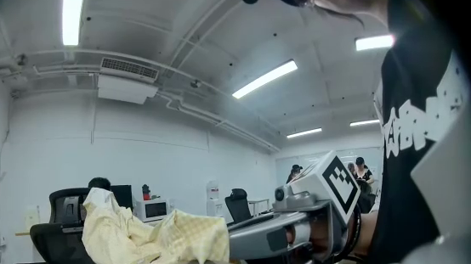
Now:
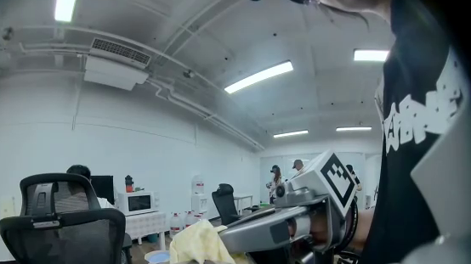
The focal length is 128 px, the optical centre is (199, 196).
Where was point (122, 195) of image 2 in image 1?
[139, 203]
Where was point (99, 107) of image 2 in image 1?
[115, 121]
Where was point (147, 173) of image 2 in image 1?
[163, 181]
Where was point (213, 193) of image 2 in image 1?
[227, 199]
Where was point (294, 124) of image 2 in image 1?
[307, 122]
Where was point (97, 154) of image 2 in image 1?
[115, 165]
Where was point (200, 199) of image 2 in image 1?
[215, 205]
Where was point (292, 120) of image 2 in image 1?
[304, 118]
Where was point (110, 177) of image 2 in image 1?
[129, 187]
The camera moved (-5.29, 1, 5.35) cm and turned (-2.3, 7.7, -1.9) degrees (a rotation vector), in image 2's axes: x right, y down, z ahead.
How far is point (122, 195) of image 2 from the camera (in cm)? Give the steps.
Same point in image 1: (139, 203)
Lens distortion: too large to triangulate
Estimated depth ≈ 127.7 cm
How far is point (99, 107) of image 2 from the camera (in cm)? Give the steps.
Same point in image 1: (115, 121)
Lens distortion: too large to triangulate
Estimated depth ≈ 162.2 cm
